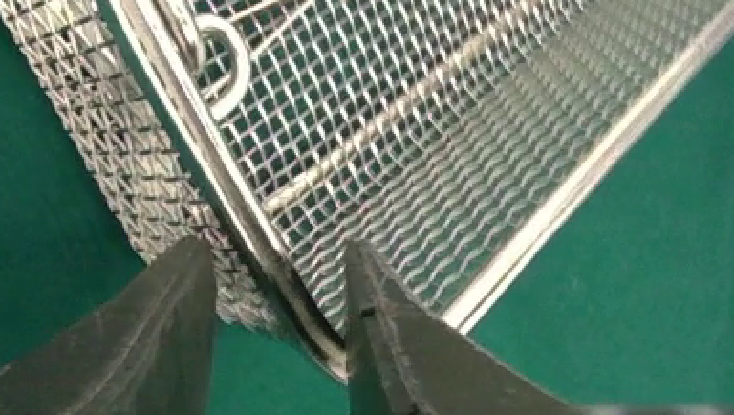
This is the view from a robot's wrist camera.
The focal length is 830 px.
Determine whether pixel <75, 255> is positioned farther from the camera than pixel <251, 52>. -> No
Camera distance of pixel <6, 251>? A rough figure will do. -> Pixel <6, 251> sits about 172 millimetres away.
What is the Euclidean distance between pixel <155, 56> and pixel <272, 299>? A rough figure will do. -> roughly 45 millimetres
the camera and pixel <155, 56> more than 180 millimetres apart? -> No
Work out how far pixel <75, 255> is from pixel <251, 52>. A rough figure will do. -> Estimated: 70 millimetres.
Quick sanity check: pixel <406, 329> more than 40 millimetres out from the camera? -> Yes
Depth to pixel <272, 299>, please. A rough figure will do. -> That's 139 millimetres.
